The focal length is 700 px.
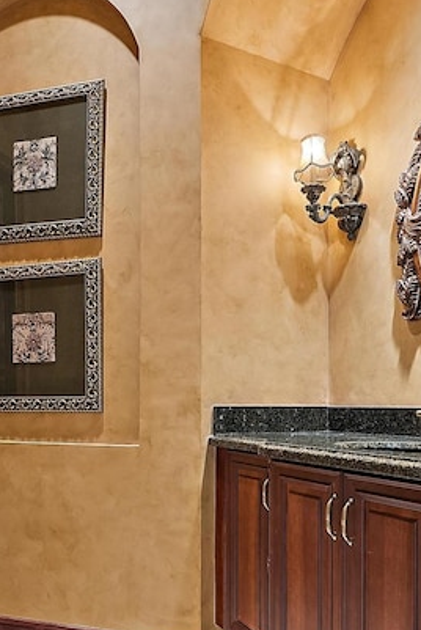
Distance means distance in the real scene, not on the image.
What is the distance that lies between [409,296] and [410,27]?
949mm

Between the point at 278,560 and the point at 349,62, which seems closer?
the point at 278,560

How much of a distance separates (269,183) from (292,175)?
0.11 meters

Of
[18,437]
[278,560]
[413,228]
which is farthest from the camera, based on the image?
[18,437]

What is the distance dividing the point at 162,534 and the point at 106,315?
2.95 feet

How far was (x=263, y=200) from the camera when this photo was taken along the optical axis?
282cm

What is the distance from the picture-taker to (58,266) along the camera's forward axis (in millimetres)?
2889

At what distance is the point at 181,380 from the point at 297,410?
0.50 m

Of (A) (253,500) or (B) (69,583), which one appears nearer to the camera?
(A) (253,500)

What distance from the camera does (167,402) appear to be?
262 centimetres

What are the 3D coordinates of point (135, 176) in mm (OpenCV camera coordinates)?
(-301, -531, 2827)

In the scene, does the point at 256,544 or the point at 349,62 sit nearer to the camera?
the point at 256,544

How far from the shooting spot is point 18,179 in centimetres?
301

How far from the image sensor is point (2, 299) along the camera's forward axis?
298cm

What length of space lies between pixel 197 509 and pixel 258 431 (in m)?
0.39

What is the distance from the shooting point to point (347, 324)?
9.14 ft

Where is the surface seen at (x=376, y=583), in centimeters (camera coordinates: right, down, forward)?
(38, 63, 158)

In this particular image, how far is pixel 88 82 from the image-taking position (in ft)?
9.68

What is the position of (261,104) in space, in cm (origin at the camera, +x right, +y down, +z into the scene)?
(19, -81, 286)

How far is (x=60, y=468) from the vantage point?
2742mm

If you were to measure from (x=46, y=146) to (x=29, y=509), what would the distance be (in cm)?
151

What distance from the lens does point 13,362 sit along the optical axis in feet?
9.61

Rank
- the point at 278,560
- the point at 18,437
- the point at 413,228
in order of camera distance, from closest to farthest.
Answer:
the point at 278,560, the point at 413,228, the point at 18,437
